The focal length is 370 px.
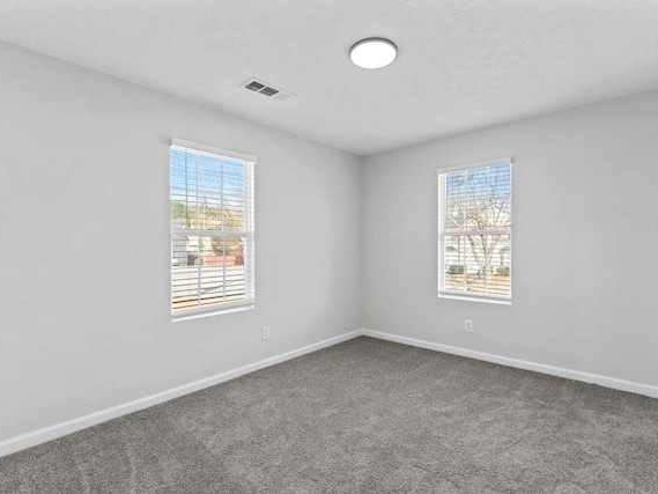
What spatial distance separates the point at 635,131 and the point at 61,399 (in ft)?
15.4

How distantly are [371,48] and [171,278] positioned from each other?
7.57 ft

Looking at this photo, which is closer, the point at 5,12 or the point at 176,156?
the point at 5,12

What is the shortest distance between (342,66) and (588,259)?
264cm

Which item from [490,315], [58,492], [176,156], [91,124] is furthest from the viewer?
[490,315]

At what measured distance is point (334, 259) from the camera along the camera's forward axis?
466 centimetres

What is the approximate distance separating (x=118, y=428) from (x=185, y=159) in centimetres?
210

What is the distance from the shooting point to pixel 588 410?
2676 mm

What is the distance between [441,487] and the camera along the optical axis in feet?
6.20

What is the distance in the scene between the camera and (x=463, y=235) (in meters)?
4.11

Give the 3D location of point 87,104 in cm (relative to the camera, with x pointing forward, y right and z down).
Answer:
(266, -167, -99)

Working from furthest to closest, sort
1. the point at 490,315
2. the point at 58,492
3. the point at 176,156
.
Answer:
the point at 490,315
the point at 176,156
the point at 58,492

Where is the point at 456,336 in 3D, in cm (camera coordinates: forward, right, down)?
(411, 142, 99)

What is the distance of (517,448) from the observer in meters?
2.22

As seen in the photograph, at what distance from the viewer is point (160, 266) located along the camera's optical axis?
3047 mm

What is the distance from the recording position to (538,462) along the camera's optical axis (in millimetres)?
2068

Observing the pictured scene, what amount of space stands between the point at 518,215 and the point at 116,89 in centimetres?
363

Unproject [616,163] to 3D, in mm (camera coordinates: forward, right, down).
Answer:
(3032, 2410, -697)

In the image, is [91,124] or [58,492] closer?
[58,492]

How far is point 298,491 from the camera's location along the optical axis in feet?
6.25

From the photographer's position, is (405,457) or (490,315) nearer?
(405,457)

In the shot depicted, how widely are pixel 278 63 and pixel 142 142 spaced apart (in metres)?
1.24

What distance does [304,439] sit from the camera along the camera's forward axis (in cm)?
241
